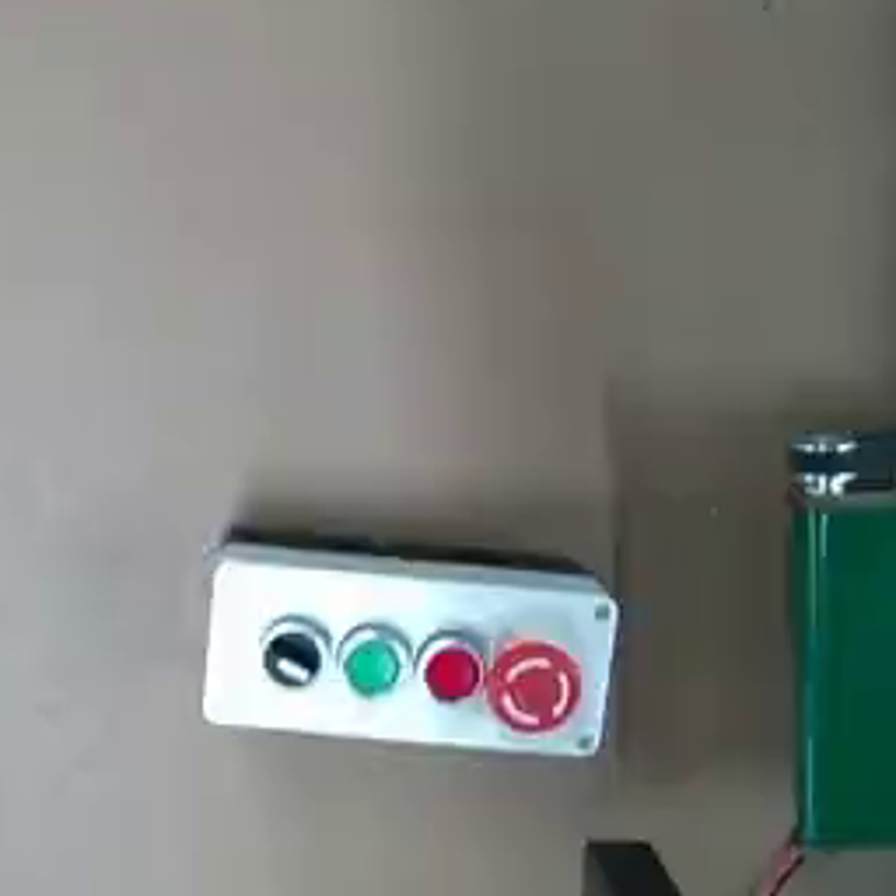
Measured in real life, the narrower of the emergency-stop button and the control box at (425, 649) is the emergency-stop button.
Toward the emergency-stop button at (533, 680), the control box at (425, 649) needs a camera-frame move of 4.3 centimeters to the right, 1.1 centimeters down and 1.1 centimeters back.
